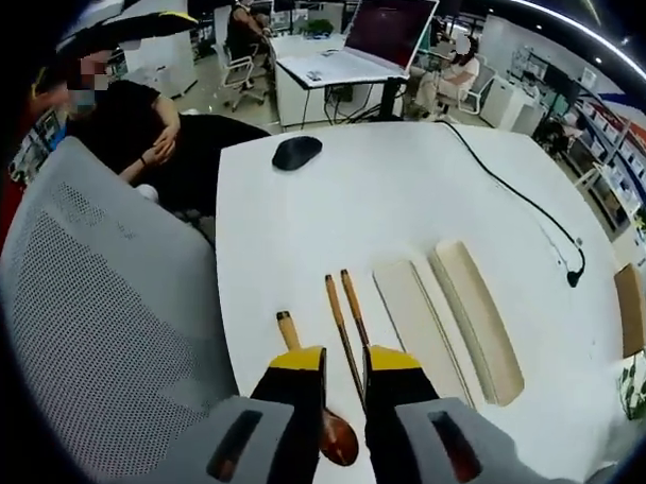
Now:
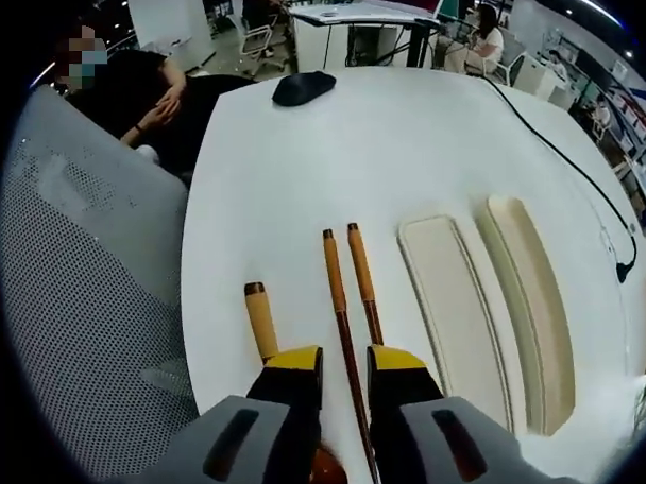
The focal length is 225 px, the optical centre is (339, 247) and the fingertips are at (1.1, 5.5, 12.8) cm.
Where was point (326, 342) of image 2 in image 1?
[331, 350]
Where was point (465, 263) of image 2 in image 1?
[421, 291]
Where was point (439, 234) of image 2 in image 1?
[401, 272]
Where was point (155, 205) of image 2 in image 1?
[178, 250]
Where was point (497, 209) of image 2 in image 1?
[443, 251]
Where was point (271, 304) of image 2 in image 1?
[295, 325]
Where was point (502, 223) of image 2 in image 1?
[445, 261]
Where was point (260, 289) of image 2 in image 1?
[286, 315]
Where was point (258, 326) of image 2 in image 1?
[290, 342]
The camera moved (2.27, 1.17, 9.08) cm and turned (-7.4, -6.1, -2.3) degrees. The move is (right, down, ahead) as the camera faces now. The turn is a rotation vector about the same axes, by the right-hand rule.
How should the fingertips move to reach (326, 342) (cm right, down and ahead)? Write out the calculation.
Match in image 1: (331, 350)
Lens distortion: too large to triangulate
Depth by eye ≈ 14.1 cm
Right of the camera ≈ -0.9 cm
Down from the camera ≈ 6.4 cm
From the fingertips = (right, down, depth) - fingertips = (-0.9, 6.4, 14.1) - (1.1, 5.5, 12.8) = (-2.0, 0.9, 1.3) cm
If I closed now, would that point be between the fingertips? maybe
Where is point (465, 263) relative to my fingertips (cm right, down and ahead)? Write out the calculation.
Match in image 1: (421, 291)
Lens distortion: too large to triangulate
Depth by eye ≈ 16.2 cm
Right of the camera ≈ 10.2 cm
Down from the camera ≈ 1.4 cm
From the fingertips = (right, down, depth) - fingertips = (10.2, 1.4, 16.2) - (1.1, 5.5, 12.8) = (9.1, -4.1, 3.4) cm
If I closed now, would that point be between the fingertips? no
